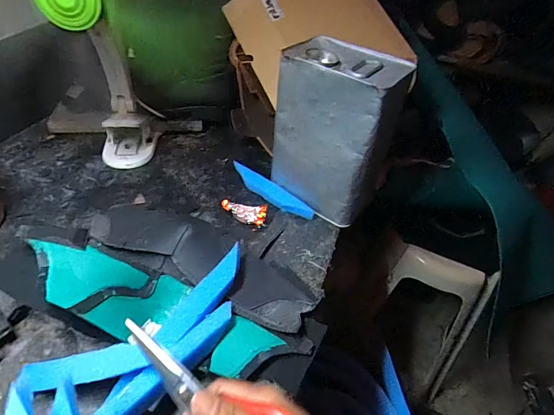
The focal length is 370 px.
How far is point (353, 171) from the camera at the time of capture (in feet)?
1.645

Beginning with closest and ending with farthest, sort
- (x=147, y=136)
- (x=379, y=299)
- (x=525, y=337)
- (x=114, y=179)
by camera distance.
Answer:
(x=114, y=179)
(x=147, y=136)
(x=379, y=299)
(x=525, y=337)

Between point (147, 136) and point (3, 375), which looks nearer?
point (3, 375)

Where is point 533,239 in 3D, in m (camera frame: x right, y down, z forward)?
(0.851, 0.107, 1.216)

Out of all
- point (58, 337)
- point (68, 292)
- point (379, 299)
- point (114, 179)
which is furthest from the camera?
point (379, 299)

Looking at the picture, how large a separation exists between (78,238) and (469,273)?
2.517ft

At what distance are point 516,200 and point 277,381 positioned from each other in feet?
3.439

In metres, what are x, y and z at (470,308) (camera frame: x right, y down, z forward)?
(0.444, 0.230, 0.838)

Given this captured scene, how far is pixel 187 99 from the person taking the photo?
0.701m

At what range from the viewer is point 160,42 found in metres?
0.650

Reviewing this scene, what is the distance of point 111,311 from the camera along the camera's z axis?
0.379 metres

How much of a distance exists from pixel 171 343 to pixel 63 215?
30.6 centimetres

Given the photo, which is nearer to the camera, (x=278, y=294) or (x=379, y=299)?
(x=278, y=294)

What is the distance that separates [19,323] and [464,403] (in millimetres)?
1211

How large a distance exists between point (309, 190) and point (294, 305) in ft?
0.645

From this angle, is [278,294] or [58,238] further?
[278,294]

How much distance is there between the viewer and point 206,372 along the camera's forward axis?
37.6 cm

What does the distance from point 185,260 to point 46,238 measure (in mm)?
147

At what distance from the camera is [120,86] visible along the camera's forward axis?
59.9cm

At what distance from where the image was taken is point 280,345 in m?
0.405

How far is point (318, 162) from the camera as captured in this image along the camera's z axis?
20.90 inches

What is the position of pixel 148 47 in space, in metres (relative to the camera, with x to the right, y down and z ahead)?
(-0.227, -0.282, 0.643)

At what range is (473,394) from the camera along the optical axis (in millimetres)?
1162
